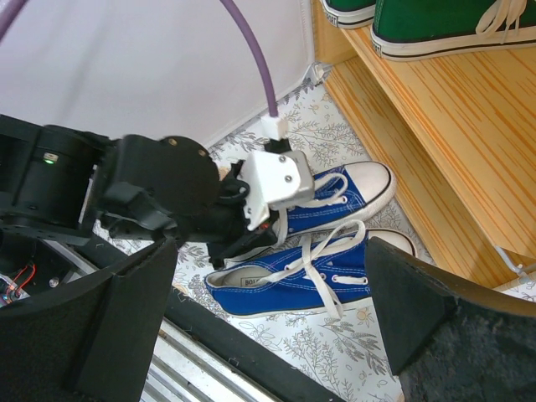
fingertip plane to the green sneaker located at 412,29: 26.1cm
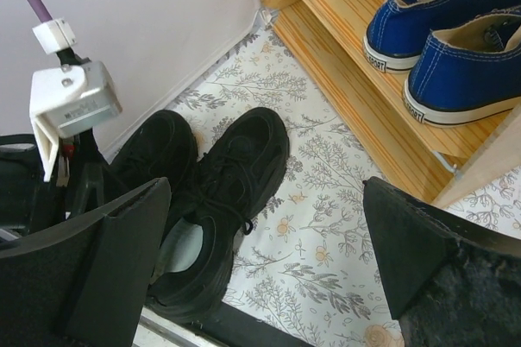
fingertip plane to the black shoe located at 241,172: 15.0cm
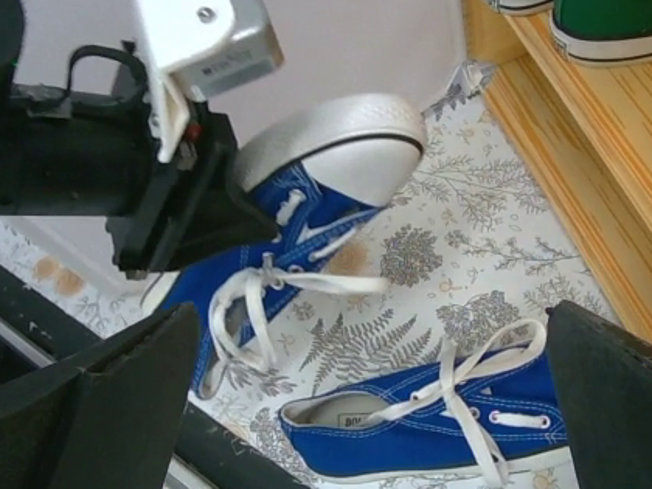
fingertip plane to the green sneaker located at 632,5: 27.8cm
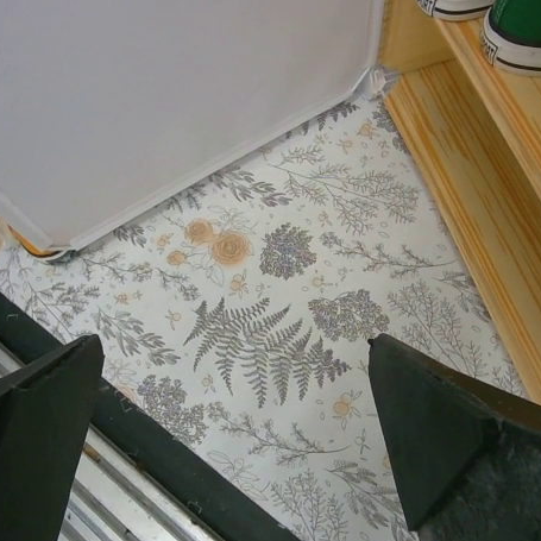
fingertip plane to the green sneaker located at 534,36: 24.1cm
